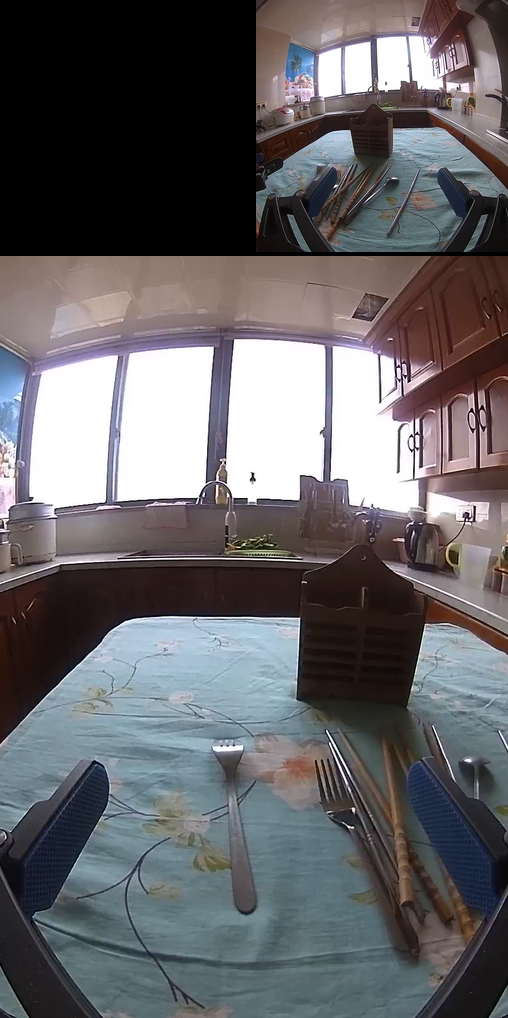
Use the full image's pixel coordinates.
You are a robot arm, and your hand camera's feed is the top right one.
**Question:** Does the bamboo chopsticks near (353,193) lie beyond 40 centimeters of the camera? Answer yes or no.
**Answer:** no

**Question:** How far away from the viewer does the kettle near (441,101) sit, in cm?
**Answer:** 135.3 centimeters

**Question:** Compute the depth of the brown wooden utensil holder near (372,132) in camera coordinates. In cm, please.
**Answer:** 38.8 centimeters

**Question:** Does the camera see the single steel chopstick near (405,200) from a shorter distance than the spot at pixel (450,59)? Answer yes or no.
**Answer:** yes

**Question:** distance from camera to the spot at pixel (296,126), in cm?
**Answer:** 100.1 centimeters

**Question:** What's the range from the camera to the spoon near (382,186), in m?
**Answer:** 0.245 meters

